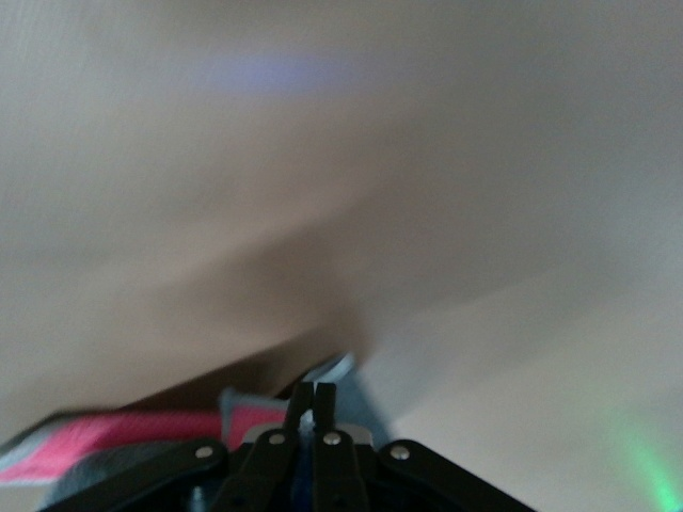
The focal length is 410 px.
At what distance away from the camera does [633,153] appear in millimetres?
158

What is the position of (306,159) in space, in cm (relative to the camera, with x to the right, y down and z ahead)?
(-1.2, -3.2, 13.4)

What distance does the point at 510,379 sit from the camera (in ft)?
0.74

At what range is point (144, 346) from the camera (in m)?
0.16

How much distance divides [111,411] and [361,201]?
5.68 inches

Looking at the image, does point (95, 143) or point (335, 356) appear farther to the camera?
point (335, 356)

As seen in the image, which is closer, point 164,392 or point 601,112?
point 601,112

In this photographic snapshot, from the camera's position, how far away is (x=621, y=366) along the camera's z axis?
0.24 metres

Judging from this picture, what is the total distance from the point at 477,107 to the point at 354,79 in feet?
0.14

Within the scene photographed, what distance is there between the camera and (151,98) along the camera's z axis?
4.54 inches

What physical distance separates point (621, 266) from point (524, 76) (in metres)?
0.11

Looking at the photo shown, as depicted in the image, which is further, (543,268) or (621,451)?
(621,451)

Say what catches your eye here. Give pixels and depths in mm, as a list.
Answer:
- cloth (118, 442): 172 mm

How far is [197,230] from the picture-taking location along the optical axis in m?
0.14

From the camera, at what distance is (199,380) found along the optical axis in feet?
0.59

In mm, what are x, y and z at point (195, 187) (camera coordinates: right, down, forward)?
(-48, -23, 132)

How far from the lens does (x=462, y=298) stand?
184 mm

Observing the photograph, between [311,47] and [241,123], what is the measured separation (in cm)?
3.0
